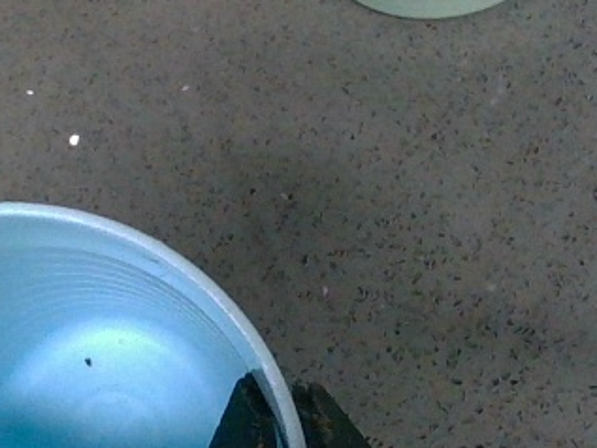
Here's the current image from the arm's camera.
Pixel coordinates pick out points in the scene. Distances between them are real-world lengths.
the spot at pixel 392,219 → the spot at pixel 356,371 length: 0.055 m
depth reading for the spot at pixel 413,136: 0.278 m
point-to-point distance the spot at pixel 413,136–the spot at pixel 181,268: 0.200 m
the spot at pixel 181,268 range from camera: 0.090 m
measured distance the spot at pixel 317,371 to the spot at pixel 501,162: 0.096 m
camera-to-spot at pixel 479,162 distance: 0.271 m
